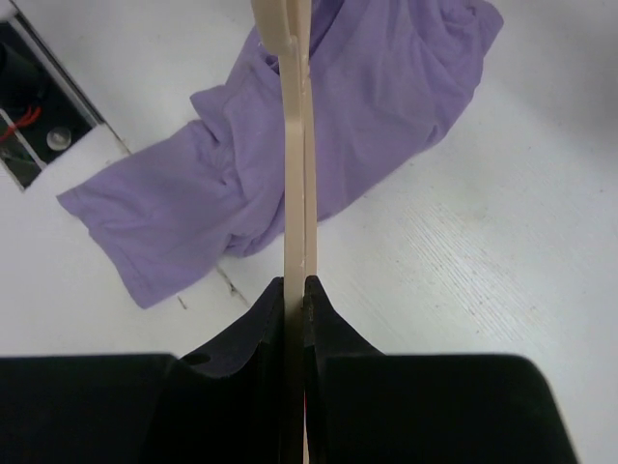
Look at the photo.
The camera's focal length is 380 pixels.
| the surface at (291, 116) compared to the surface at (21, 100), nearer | surface at (291, 116) |
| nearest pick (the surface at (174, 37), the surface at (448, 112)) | surface at (448, 112) |
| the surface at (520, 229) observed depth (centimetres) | 41.0 |
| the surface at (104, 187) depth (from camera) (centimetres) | 44.0 |
